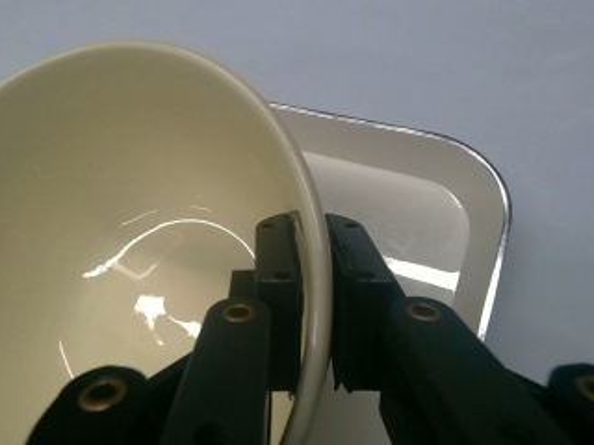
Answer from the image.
Depth of point (17, 158) from the viewer in cm? Round it.
Answer: 15 cm
Please tell me the depth of the bowl at (64, 230) as seen from the camera. I need it in cm. Round it.
Answer: 16 cm
Could you estimate how far point (214, 249) is from the camera in cm? Round it.
Answer: 17 cm
Note to self: check how much farther point (143, 316) is from the camera than point (39, 115). I need it in cm. Round it.
Answer: 2 cm
What is the depth value of point (177, 203) in cm? Round it.
Answer: 17 cm
Measure the straight-line distance from point (143, 316) to the bowl at (64, 230). I need it in cm. Round it.
Answer: 5 cm
Please report the distance between the lens and point (396, 195). I need it in cm. Round it.
Answer: 16 cm
Depth of point (142, 204) from the viewer in cm? Round it.
Answer: 17 cm
